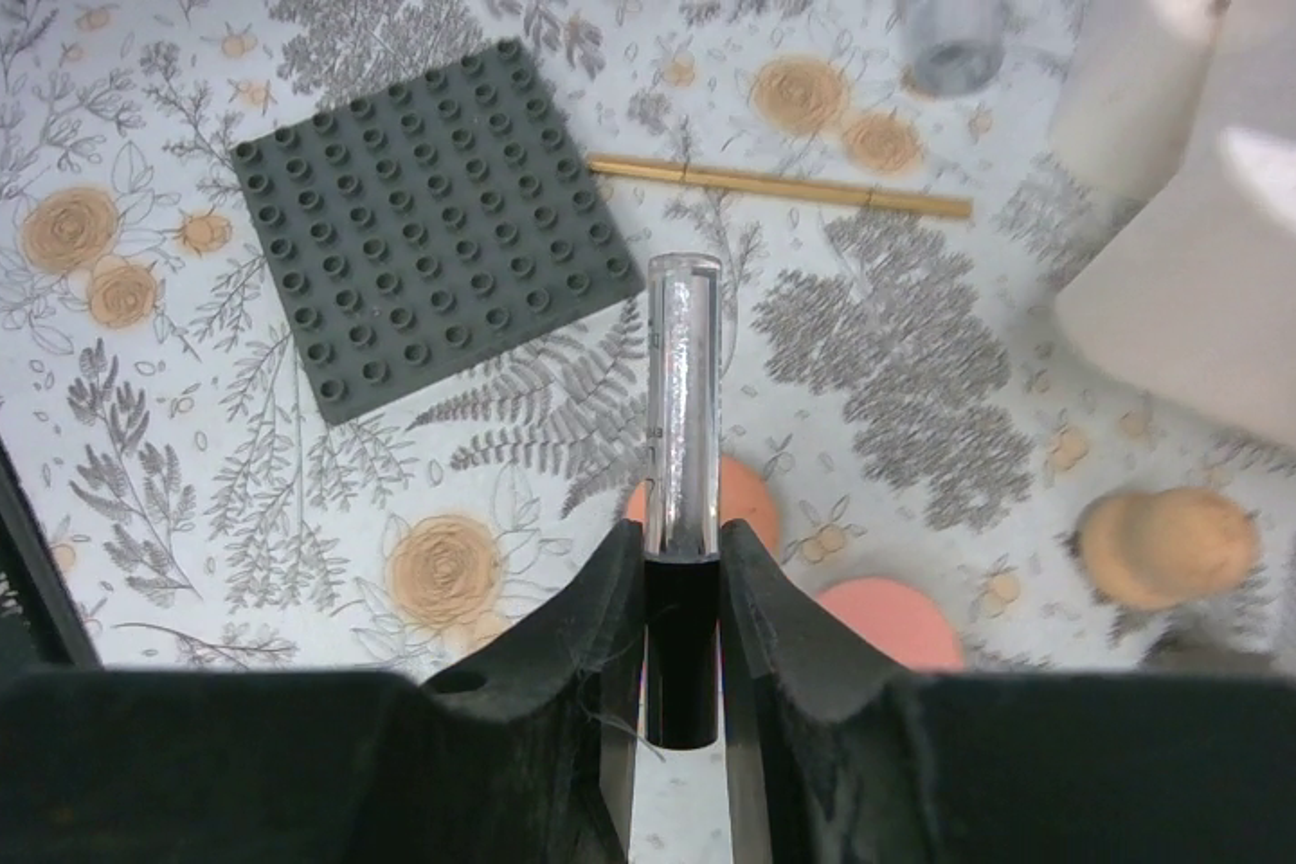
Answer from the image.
Prompt: Suppose the grey studded baseplate and the matte salmon-pink round disc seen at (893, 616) trade spots. Would the grey studded baseplate then be the one farther right in the image?
Response: yes

Prompt: If the robot collected items in top-down order as shown in the photo, which of the grey studded baseplate or the matte salmon-pink round disc would be collected later?
Response: the matte salmon-pink round disc

Prompt: If you cut the photo vertically between the matte salmon-pink round disc and the grey studded baseplate, would the grey studded baseplate be on the left-hand piece?
Response: yes

